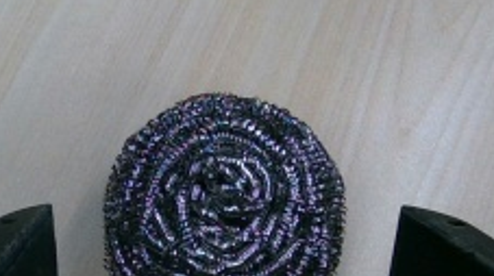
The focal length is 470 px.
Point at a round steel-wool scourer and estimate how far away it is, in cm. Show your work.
Position in the image: (225, 205)
Edges: (120, 156), (331, 273)
Apparent size = sqrt((331 - 120)^2 + (273 - 156)^2) = 241 px
Actual size: about 5.4 cm
Depth = focal length * actual size / apparent size = 470 * 5.4 / 241 = 10.5 cm
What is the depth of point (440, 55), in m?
0.152
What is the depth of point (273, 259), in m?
0.101
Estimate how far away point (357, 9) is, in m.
0.155
